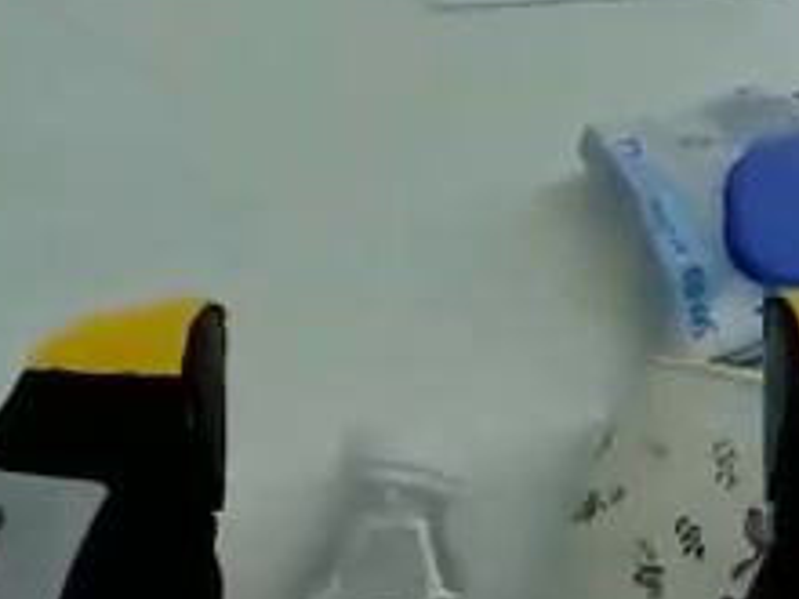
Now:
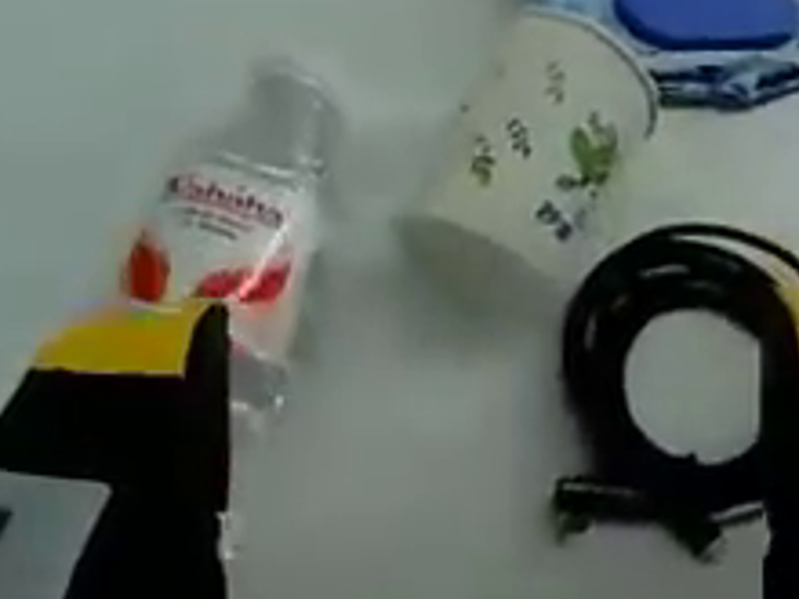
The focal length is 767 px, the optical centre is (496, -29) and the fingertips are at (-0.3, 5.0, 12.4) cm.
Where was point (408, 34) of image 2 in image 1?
[495, 319]
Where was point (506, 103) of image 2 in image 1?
[669, 497]
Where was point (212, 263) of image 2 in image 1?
out of view
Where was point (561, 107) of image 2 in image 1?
[733, 491]
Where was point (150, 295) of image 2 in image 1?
out of view
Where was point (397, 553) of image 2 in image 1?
out of view
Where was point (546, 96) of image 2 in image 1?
[716, 482]
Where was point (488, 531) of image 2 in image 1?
out of view
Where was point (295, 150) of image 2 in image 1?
[424, 586]
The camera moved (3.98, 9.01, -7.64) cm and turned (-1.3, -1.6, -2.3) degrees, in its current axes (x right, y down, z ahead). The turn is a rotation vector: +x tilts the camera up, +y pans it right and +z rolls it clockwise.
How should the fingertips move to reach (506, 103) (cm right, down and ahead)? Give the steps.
Match in image 1: (669, 497)
Lens distortion: too large to triangulate
Depth ≈ 23.5 cm
Right of the camera = (x − centre x) × depth / focal length = (506 − 496) × 23.5 / 767 = 0.3 cm
Down from the camera = (y − centre y) × depth / focal length = (103 − (-29)) × 23.5 / 767 = 4.0 cm
Offset = (right, down, depth) − fingertips = (0.3, 4.0, 23.5) − (-0.3, 5.0, 12.4) = (0.6, -1.0, 11.1) cm
Would closing now pinch that exact spot? no
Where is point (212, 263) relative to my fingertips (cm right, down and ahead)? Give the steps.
Match in image 1: out of view, so can't triangulate
Depth ≈ 17.5 cm
Right of the camera ≈ -7.2 cm
Down from the camera ≈ 7.4 cm
Offset = (right, down, depth) − fingertips = (-7.2, 7.4, 17.5) − (-0.3, 5.0, 12.4) = (-6.9, 2.4, 5.1) cm
Would closing now pinch that exact spot? no
